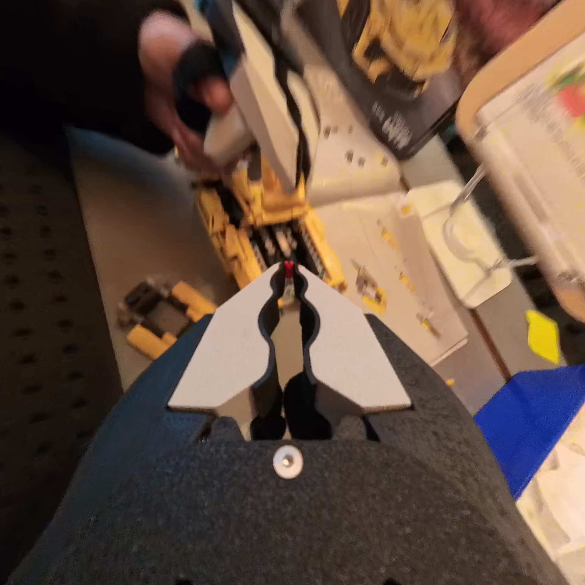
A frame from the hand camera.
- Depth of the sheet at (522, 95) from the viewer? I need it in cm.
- Close to 27.9 cm.
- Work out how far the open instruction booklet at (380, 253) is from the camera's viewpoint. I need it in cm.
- The camera is 35.7 cm from the open instruction booklet at (380, 253).
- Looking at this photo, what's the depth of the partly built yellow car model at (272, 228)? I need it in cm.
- 26.2 cm from the camera.
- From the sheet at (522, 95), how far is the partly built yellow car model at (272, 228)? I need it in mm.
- Best guess: 324 mm.
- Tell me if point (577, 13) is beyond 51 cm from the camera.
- No
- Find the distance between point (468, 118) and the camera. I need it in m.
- Maybe 0.316 m.
